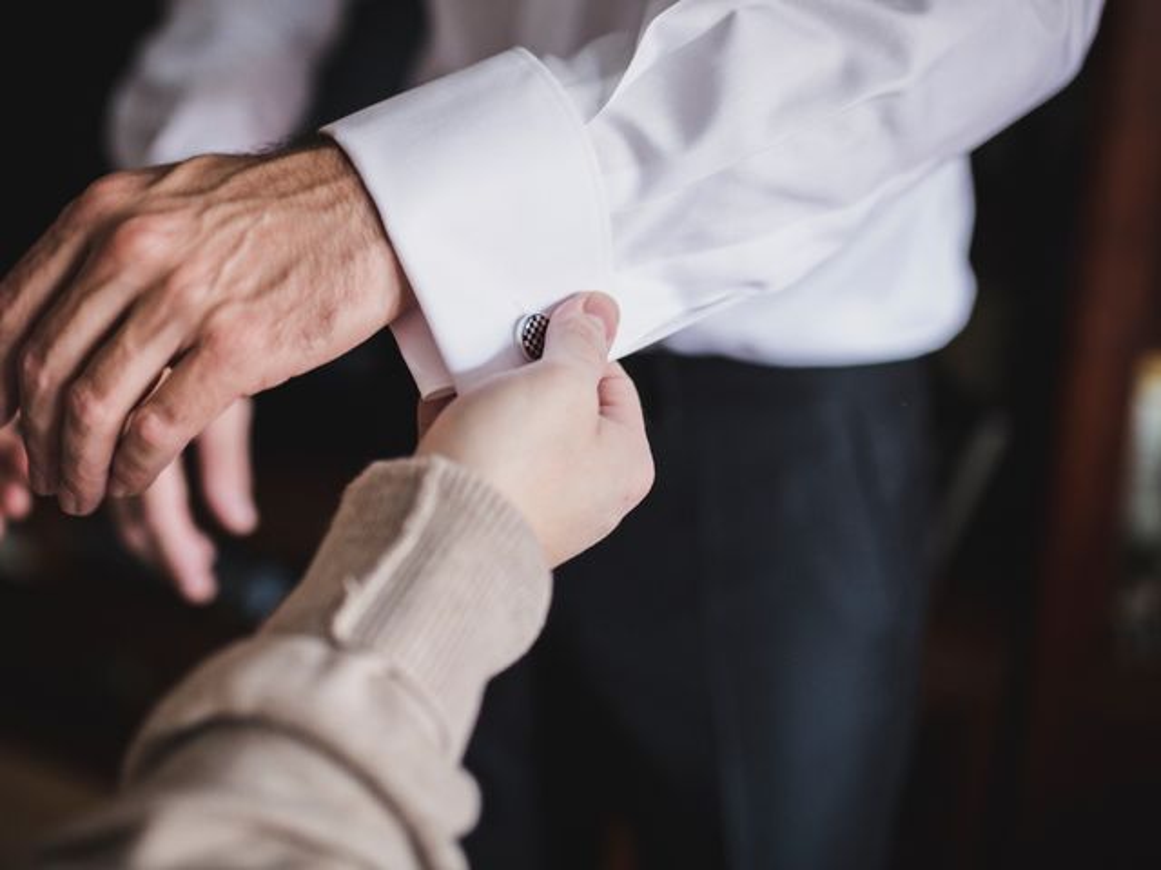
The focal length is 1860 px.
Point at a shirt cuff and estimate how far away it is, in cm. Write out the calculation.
Pixel: (483, 209)
Opposite edges: (479, 64), (487, 376)
Apparent span = sqrt((487 - 479)^2 + (376 - 64)^2) = 312 px
Real span: about 11.3 cm
Depth = focal length * real span / apparent span = 1860 * 11.3 / 312 = 67.4 cm
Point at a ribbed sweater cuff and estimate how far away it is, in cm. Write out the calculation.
Pixel: (427, 584)
Opposite edges: (347, 490), (496, 671)
Apparent span = sqrt((496 - 347)^2 + (671 - 490)^2) = 234 px
Real span: about 7.0 cm
Depth = focal length * real span / apparent span = 1860 * 7.0 / 234 = 55.6 cm
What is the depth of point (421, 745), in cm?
52.8
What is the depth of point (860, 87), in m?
0.697
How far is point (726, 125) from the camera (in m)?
0.688
